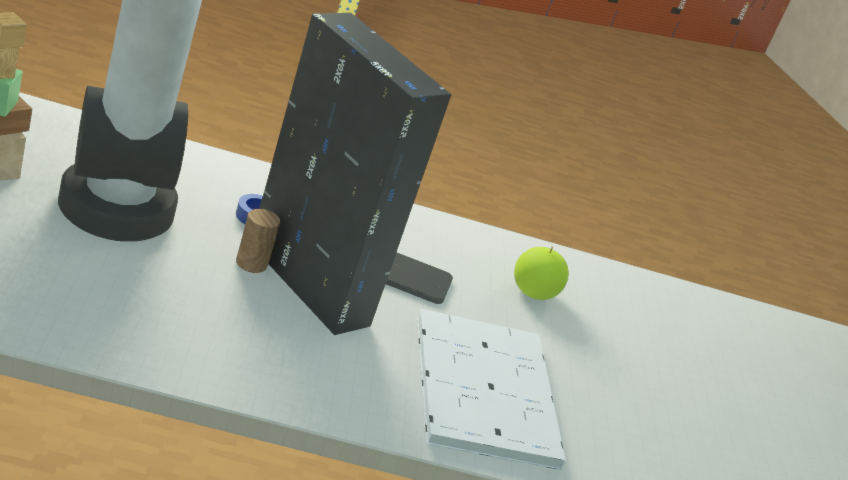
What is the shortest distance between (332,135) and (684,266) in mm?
2211

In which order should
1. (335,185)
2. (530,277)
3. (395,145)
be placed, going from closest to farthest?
(395,145)
(335,185)
(530,277)

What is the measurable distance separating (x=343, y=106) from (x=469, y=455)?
0.399 m

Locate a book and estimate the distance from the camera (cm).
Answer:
[487,390], 140.2 cm

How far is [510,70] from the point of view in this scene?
165.67 inches

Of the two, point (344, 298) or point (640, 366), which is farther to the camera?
point (640, 366)

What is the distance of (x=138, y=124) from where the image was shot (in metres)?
1.390

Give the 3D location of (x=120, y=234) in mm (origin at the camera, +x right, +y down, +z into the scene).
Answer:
(-352, -6, 1445)

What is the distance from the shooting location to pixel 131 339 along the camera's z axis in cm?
131.6

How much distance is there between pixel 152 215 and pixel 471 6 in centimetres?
329.5

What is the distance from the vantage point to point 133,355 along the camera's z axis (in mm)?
1296

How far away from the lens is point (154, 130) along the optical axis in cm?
140.6

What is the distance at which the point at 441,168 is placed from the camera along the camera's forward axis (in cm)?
347.3

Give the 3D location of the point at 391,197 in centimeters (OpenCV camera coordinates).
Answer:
(-3.5, -4.6, 134.2)

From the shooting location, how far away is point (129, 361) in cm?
128.6

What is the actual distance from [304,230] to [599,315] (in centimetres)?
43.2

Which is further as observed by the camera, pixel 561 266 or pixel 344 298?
pixel 561 266

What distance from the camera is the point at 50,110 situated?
1651 mm

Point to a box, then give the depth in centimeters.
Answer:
(348, 167), 136.1 centimeters
